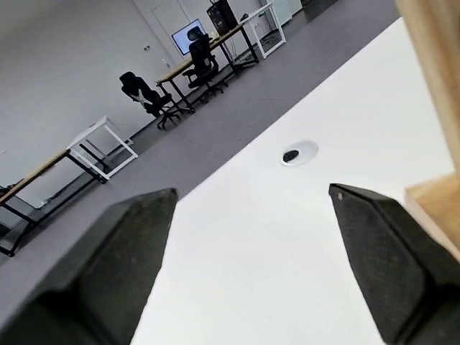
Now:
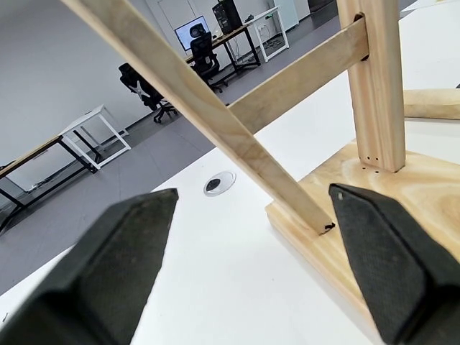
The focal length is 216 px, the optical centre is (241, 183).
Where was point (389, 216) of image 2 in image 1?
on the gripper
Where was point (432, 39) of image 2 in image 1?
out of view
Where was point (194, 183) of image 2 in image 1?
[263, 160]
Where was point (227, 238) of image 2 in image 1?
hidden
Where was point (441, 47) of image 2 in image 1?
out of view
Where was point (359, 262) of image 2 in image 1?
on the gripper
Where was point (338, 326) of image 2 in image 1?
out of view
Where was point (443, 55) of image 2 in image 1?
out of view
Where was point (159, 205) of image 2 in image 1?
on the gripper
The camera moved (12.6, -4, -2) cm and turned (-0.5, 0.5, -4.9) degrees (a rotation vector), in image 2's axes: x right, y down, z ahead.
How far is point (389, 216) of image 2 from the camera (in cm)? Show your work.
Same point in image 1: it moves with the camera, so can't triangulate
Estimated depth ≈ 6.2 cm
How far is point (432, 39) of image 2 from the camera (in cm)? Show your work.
Same point in image 1: out of view, so can't triangulate
Estimated depth ≈ 45.8 cm
